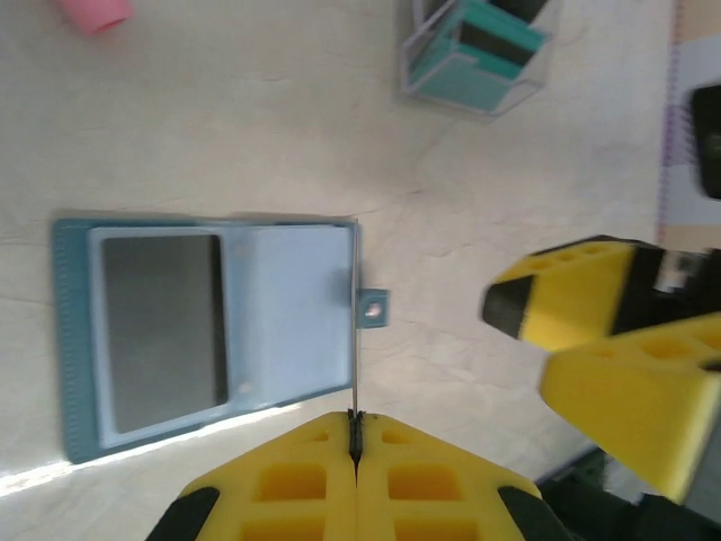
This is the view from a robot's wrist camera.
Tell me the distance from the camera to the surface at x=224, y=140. 22.0 cm
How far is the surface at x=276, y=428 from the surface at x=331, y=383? 4.0 cm
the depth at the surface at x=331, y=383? 26.5 cm
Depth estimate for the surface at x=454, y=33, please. 25.3 cm
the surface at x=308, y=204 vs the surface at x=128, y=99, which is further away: the surface at x=308, y=204
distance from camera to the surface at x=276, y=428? 25.3 cm
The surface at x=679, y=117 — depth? 63.3 cm
